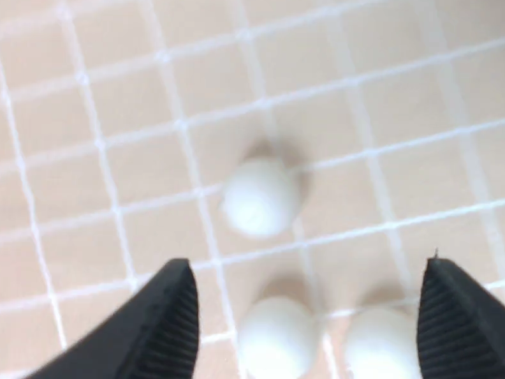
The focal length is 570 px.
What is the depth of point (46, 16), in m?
0.319
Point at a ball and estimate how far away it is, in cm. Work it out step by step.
Pixel: (278, 333)
Edge pixels: (237, 337), (319, 337)
Size in the image = 319 - 237 = 82 px
True size ~ 3.8 cm
Depth = focal length * true size / size in the image = 570 * 3.8 / 82 = 26.4 cm
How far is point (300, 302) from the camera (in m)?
0.294
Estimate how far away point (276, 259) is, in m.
0.296
